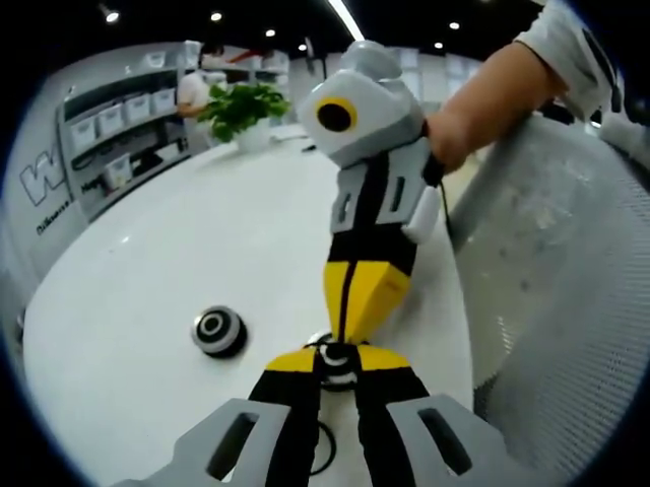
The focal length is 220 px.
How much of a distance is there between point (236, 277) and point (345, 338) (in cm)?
14.4

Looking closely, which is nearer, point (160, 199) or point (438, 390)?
point (438, 390)

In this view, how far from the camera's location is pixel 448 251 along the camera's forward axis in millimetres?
217

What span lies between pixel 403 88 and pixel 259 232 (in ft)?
0.754

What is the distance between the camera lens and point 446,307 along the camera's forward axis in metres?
0.160

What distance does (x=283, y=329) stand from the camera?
6.19 inches

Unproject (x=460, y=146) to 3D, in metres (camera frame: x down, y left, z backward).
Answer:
(-0.096, -0.120, -0.159)

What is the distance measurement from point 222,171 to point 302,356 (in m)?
0.628

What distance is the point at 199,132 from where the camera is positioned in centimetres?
174.1

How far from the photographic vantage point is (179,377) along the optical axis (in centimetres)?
11.5

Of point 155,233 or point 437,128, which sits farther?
point 155,233

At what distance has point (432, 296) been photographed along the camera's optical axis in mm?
172

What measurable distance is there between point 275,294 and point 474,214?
0.824 feet

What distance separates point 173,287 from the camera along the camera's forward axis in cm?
19.4

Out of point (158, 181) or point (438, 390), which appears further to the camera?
point (158, 181)

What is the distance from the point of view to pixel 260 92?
0.603 metres

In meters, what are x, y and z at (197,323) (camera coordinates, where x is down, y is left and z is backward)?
(0.058, 0.105, -0.139)

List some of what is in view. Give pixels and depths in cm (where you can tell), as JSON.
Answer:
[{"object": "counter", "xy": [133, 275]}, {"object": "small metal wheel", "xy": [335, 370], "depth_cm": 11.3}]
